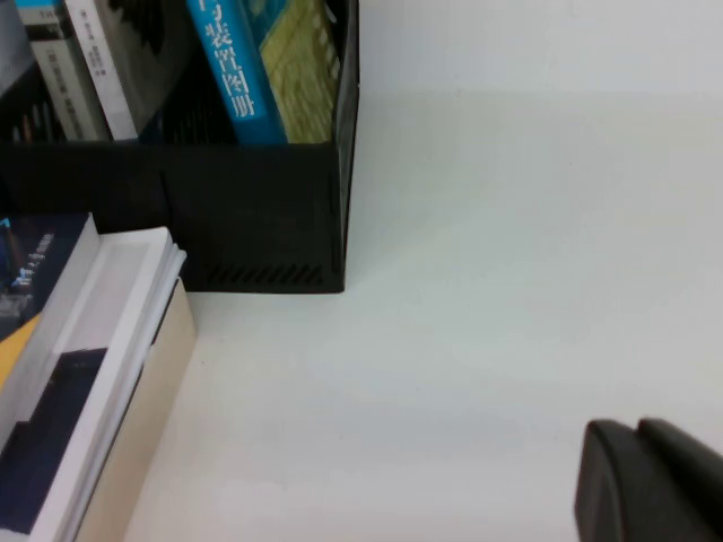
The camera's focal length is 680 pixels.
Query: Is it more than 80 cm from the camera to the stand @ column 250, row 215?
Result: no
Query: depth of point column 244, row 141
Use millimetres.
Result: Seen from the camera, point column 244, row 141 lies at a depth of 343 mm.
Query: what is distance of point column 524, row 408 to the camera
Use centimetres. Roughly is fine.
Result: In camera coordinates, point column 524, row 408 has a depth of 31 cm.
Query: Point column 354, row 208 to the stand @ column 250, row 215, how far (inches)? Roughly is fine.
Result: Going straight from point column 354, row 208 to the stand @ column 250, row 215 covers 4 in.
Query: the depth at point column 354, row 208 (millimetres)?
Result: The z-distance from the camera to point column 354, row 208 is 437 mm.
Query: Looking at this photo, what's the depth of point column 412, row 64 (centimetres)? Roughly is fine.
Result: From the viewpoint of this photo, point column 412, row 64 is 56 cm away.
